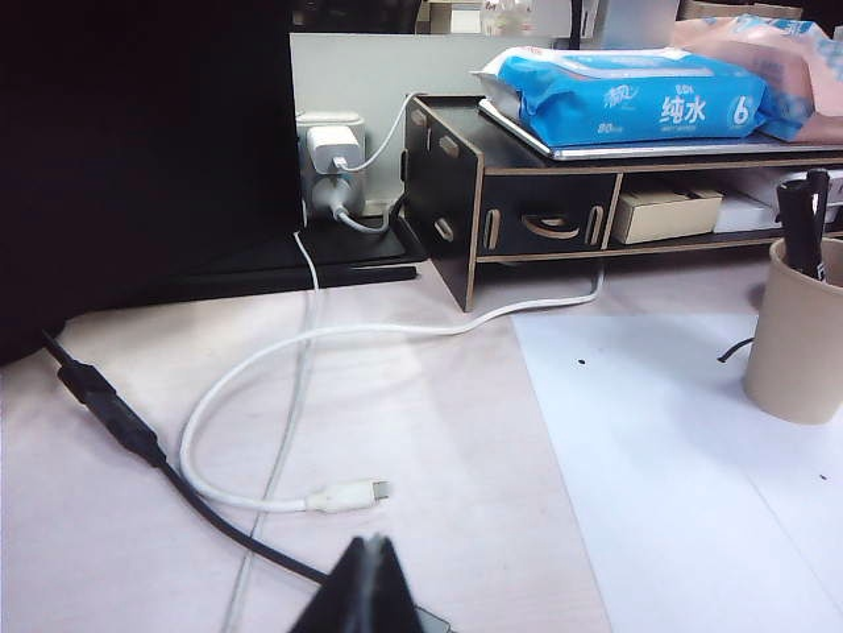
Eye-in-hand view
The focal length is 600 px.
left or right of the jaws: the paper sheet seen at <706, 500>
I'd say right.
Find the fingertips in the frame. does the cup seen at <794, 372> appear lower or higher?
In the frame, the cup seen at <794, 372> appears higher than the fingertips.
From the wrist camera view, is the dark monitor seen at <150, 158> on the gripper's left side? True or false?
true
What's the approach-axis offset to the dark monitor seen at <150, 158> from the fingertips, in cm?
The dark monitor seen at <150, 158>: 27.2 cm.
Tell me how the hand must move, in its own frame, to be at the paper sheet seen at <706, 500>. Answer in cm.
The gripper should go 14.6 cm right, 14.9 cm down and 15.8 cm forward.
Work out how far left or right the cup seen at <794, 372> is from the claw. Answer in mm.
217 mm right or so.
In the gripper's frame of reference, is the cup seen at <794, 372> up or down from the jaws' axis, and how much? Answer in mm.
In the gripper's own frame, the vertical correction needed to align with the cup seen at <794, 372> is 117 mm down.
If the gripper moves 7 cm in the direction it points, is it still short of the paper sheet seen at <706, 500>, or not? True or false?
true
